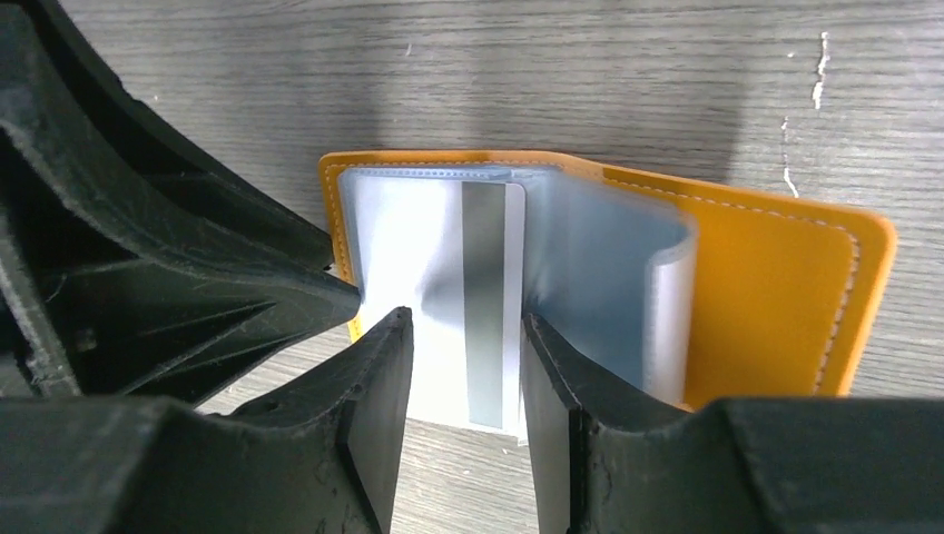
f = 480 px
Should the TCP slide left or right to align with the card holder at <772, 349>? right
